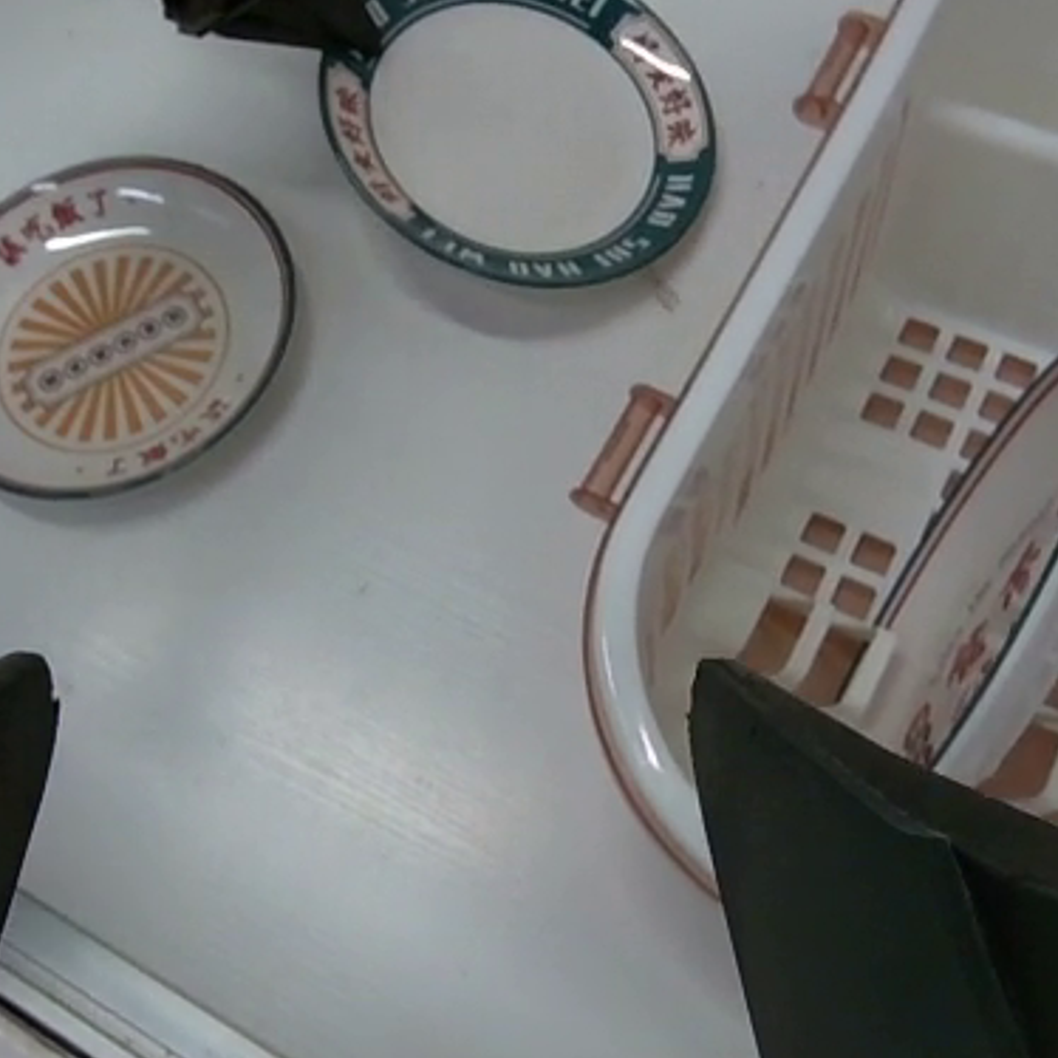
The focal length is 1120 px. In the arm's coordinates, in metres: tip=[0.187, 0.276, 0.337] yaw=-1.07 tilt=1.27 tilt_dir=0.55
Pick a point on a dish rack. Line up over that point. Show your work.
Dish rack: at (1053, 159)
Spot straight below the gripper: (530, 900)
Offset right in the picture ≈ 0.214 m
Offset up in the picture ≈ 0.254 m
Picture right, in the arm's axes = (cos(yaw), sin(yaw)) = (cos(-1.07), sin(-1.07)) = (0.480, -0.877)
Picture up, in the arm's axes = (-sin(yaw), cos(yaw)) = (0.877, 0.480)
Move = offset right × picture right + offset up × picture up = 0.214 × (0.480, -0.877) + 0.254 × (0.877, 0.480) = (0.325, -0.066) m
New position = tip + move = (0.187, 0.276) + (0.325, -0.066) = (0.512, 0.210) m
Length of the move = √(0.325² + (-0.066)²) = 0.332 m
Already lined up (within 0.02 m)? 0.332 ≥ 0.02, so no
